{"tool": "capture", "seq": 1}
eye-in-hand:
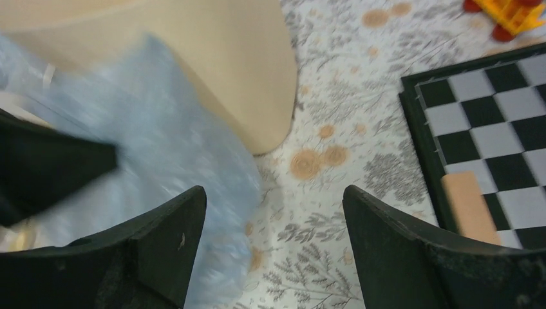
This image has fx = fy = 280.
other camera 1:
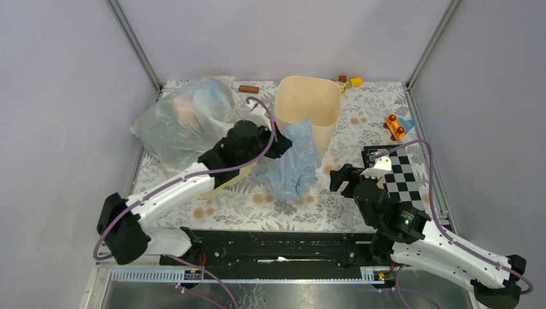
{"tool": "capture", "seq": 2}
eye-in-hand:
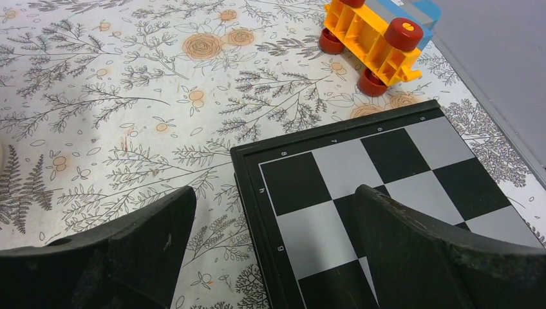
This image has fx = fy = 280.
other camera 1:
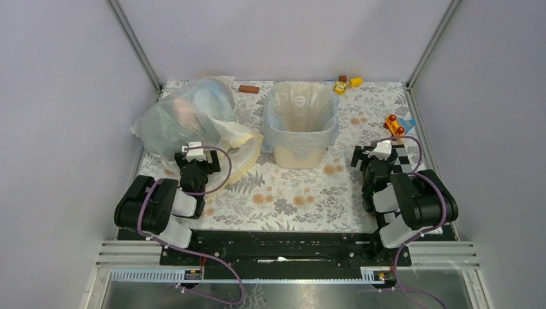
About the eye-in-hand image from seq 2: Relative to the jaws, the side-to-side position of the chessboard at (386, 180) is seventy millimetres right.
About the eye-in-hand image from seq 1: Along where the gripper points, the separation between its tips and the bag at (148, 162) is fifty-seven millimetres.
